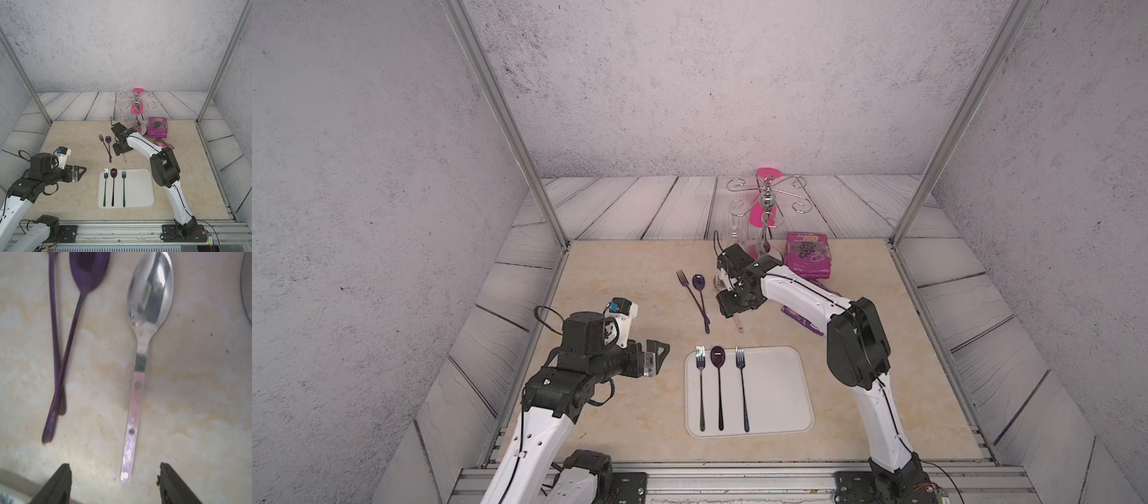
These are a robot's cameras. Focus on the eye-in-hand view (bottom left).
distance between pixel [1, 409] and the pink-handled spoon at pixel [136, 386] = 149 millimetres
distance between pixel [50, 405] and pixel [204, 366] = 166 millimetres
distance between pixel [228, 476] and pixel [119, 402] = 140 millimetres
